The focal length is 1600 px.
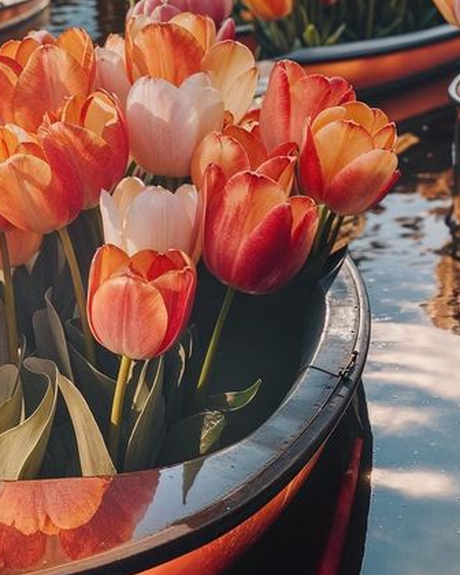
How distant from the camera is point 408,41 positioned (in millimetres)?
9516

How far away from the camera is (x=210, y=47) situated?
299 centimetres

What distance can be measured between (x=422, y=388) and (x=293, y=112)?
7.52ft

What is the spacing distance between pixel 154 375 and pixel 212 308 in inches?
16.4

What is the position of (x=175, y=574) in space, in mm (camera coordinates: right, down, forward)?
(-87, 458, 2611)

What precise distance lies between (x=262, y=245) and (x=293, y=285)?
67 centimetres

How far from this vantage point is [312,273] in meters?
3.06

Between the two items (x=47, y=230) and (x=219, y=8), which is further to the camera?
(x=219, y=8)

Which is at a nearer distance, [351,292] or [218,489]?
[218,489]

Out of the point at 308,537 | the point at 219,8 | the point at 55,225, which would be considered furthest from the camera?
the point at 219,8

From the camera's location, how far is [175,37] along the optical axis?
289 centimetres

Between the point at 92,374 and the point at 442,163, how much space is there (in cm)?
631

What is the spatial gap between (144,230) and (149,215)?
2cm

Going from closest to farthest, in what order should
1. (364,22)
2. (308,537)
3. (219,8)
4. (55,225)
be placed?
1. (55,225)
2. (308,537)
3. (219,8)
4. (364,22)

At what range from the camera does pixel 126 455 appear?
2644 mm

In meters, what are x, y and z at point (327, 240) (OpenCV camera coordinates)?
(0.18, -0.09, 3.00)

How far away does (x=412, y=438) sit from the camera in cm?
448

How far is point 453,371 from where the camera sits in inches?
201

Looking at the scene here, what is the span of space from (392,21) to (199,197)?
24.2ft

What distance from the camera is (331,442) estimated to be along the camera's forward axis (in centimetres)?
406

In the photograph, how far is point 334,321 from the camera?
11.3 feet

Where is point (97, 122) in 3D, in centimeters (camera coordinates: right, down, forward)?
(-21, -26, 254)

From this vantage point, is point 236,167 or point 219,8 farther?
point 219,8
